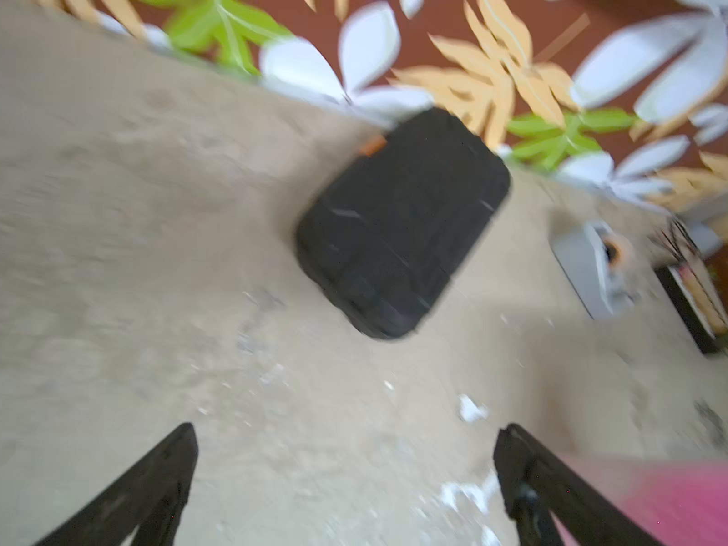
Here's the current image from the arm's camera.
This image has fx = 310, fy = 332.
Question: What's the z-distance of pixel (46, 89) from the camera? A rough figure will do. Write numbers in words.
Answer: Twenty-seven centimetres

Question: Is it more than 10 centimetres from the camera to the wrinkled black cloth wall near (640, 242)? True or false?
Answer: Not found

